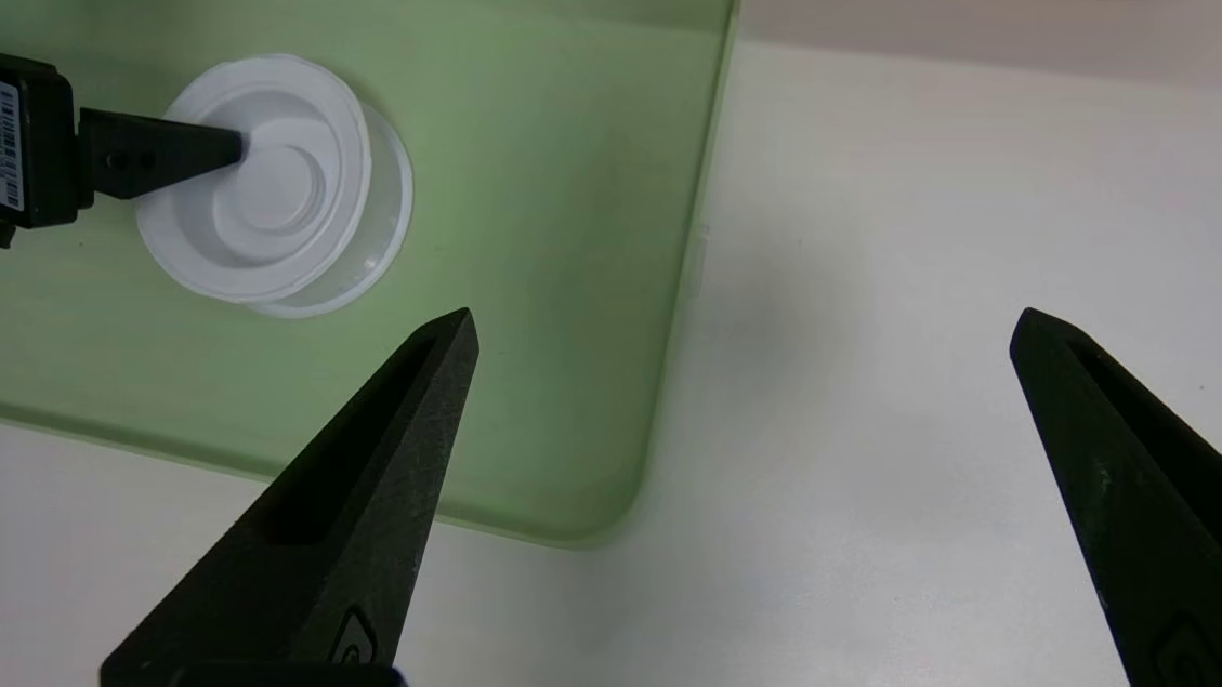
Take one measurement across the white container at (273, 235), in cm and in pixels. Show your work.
Physical span ≈ 10.3 cm
Opposite edges: (243, 303), (320, 67)
Span in the image = √((320 - 243)² + (303 - 67)²) = 248 px
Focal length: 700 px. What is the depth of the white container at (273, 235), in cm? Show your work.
Depth = focal length × physical span / span in the image = 700 × 10.3 / 248 = 29.1 cm
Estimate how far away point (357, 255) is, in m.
0.300
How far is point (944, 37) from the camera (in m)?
0.297
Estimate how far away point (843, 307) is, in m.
0.287
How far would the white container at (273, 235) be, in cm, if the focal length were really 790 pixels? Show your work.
Depth = focal length × physical span / span in the image = 790 × 10.3 / 248 = 32.8 cm
